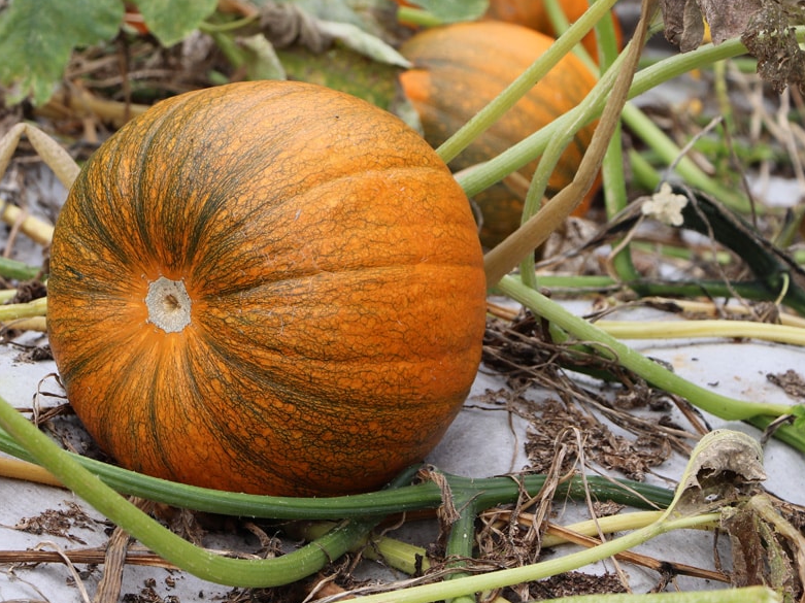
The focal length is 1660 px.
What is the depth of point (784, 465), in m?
1.041
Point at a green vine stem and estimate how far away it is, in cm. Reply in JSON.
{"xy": [169, 491], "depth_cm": 88.8}
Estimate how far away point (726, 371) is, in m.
1.140
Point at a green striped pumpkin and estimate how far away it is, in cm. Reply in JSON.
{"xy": [267, 293], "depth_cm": 90.0}
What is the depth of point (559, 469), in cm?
96.7
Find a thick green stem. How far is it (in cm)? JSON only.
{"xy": [108, 496], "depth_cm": 80.7}
